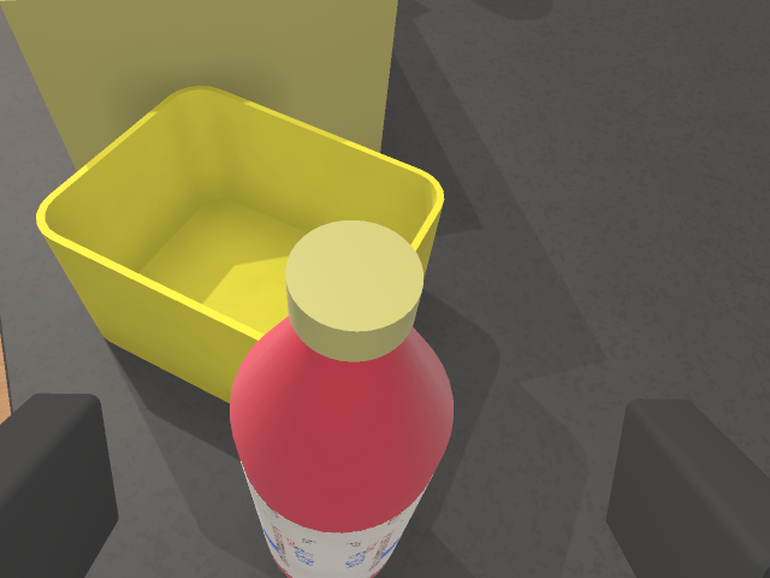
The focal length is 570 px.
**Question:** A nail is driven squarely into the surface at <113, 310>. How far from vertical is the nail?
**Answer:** 90°.

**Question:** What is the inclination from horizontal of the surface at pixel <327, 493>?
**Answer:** 63°.

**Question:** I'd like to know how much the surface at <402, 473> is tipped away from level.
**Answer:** 64°.

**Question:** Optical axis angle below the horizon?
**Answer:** 54°.

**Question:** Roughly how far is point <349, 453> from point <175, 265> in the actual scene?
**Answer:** 271 mm.

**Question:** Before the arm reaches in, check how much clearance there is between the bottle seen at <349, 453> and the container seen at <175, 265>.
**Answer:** 7 mm.

